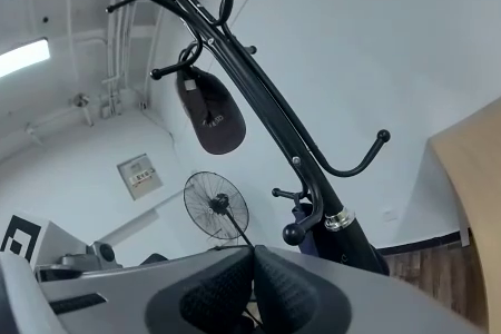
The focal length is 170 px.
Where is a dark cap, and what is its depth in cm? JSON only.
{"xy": [207, 117], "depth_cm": 48.2}
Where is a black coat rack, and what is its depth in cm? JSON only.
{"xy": [259, 98], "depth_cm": 26.2}
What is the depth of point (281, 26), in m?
0.923
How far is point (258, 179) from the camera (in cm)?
163.5
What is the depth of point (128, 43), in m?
1.563
